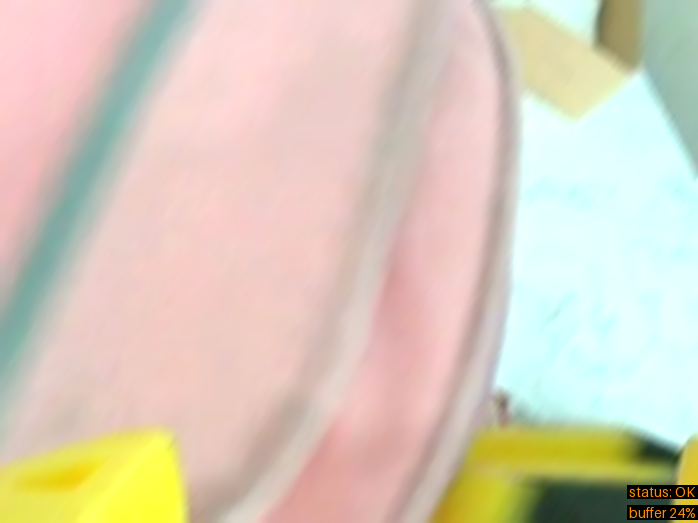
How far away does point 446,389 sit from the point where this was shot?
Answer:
7 inches.
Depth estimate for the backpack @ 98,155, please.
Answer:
Roughly 7 inches.
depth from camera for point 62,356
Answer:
About 7 inches.
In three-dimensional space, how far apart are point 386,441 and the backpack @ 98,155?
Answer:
About 3 inches, straight-line.
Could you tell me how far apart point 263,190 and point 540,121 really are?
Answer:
Close to 17 inches.
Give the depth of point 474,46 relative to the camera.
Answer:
Its depth is about 9 inches.
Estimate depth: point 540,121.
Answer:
About 23 inches.
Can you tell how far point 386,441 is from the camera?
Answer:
About 7 inches.
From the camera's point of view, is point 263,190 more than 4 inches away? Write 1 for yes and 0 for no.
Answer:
1
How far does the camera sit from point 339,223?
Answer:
The camera is 7 inches from point 339,223.
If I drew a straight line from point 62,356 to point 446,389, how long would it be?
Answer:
It comes to 3 inches.
